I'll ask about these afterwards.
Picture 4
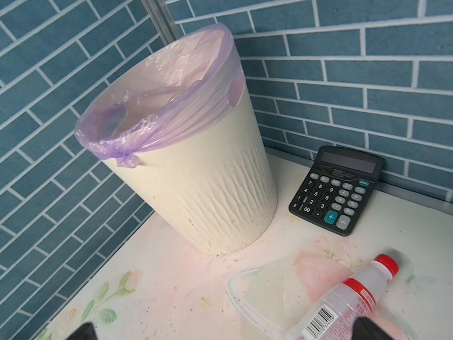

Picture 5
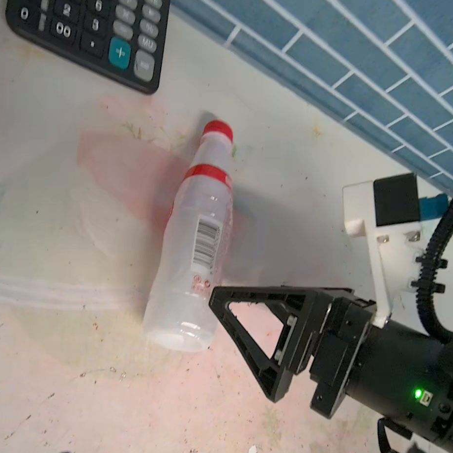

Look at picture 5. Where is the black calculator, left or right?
left
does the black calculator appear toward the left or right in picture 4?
right
